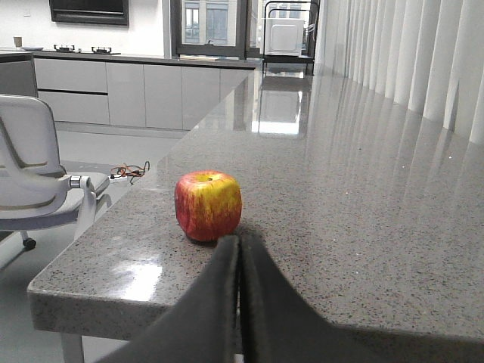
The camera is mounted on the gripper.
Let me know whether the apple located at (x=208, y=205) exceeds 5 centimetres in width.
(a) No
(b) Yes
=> b
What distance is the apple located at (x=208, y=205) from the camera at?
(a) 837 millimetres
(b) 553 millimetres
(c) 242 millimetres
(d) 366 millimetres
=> d
